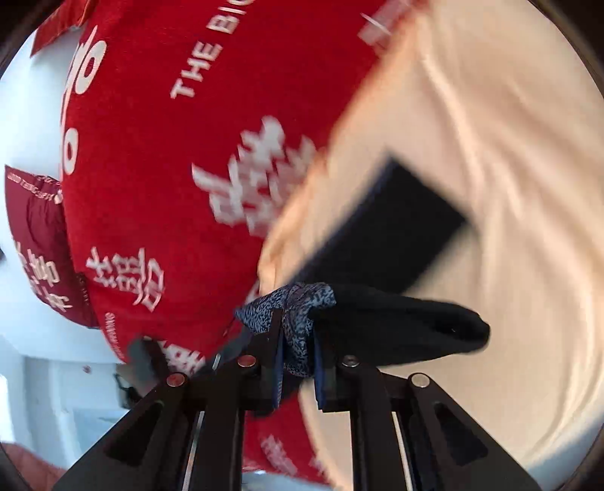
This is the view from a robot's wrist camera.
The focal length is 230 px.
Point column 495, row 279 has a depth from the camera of 12 cm.
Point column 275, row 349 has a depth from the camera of 8 cm.
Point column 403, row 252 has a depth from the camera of 19 cm.
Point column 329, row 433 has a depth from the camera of 24 cm.
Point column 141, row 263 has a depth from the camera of 41 cm.
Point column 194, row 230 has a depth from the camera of 35 cm.
